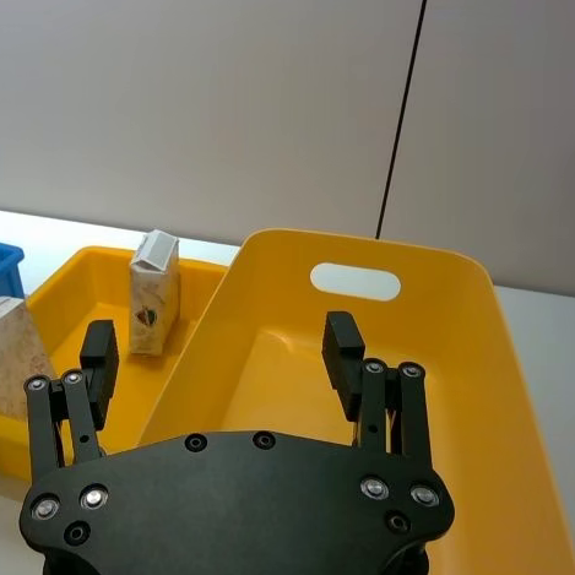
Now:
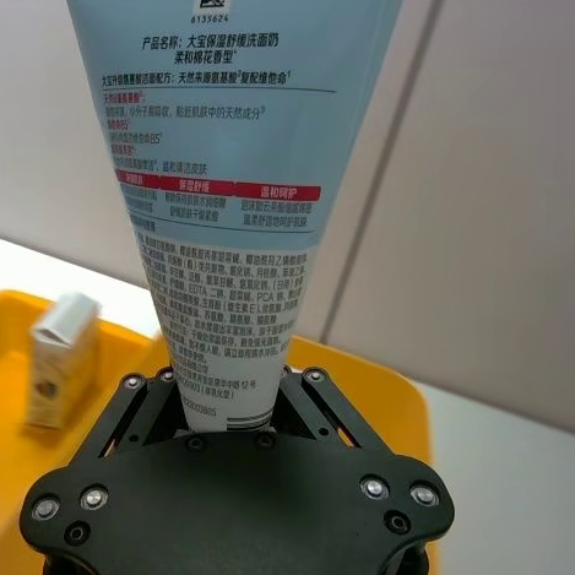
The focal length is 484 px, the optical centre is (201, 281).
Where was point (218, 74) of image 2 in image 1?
out of view
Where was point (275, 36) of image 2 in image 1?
out of view
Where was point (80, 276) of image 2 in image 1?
[140, 236]
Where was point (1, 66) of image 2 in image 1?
[47, 53]
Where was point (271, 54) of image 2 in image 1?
out of view
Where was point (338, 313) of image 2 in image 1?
[385, 224]
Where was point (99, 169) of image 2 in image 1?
[148, 132]
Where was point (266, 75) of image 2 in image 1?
out of view
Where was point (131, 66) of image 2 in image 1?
out of view
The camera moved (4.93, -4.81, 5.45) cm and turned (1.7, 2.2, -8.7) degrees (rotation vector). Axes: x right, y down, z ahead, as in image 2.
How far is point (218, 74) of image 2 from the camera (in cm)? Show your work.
In image 1: out of view, so can't triangulate
Depth by eye ≈ 8.7 cm
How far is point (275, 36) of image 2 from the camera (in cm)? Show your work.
In image 1: out of view, so can't triangulate
Depth by eye ≈ 8.2 cm
